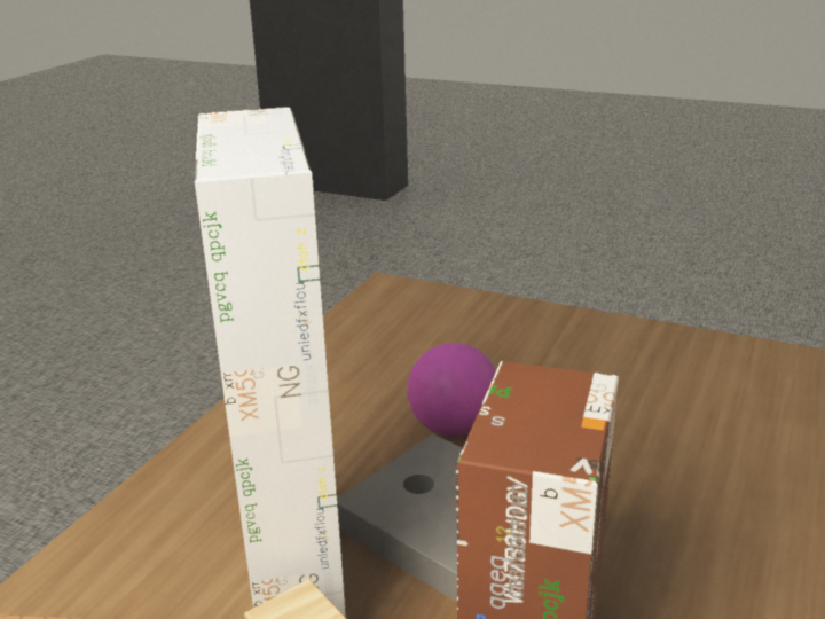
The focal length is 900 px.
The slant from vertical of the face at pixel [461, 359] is 70°.
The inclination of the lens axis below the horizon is 26°.
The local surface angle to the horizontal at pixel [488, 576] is 90°.
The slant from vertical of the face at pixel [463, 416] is 4°.
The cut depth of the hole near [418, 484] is 1.1 cm.
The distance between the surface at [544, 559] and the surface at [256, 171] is 17.3 cm.
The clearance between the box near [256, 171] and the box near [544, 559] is 5.4 cm.
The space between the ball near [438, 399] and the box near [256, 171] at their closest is 8.5 cm.
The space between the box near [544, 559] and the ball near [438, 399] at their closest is 10.5 cm.
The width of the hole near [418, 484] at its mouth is 1.7 cm.
